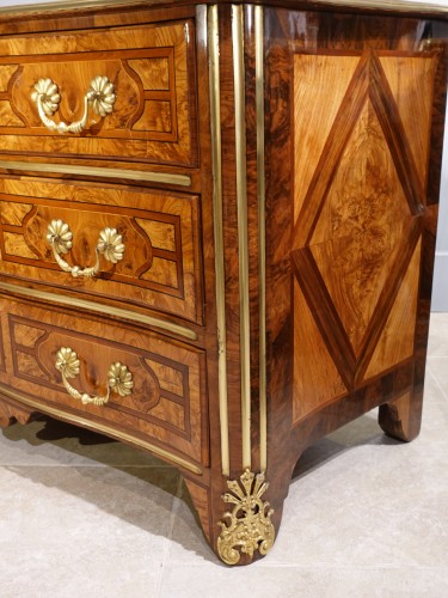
Query: Tell me the distance from the viewpoint to the brass drop handle near (54, 98). Use feet.
Result: 5.5
Query: Tell me the distance from the viewpoint to the diamond-shaped marquetry panel near (356, 215). Use feet.
Result: 5.8
Query: Tell me the distance from the viewpoint to the brass fillet near (219, 231). Use feet.
Result: 5.2
Query: From this photo, how wide is the brass drop handle near (54, 98)? Use feet.
Result: 0.4
Query: I'd like the real length of the brass fillet near (219, 231), please. Use feet.
Result: 2.1
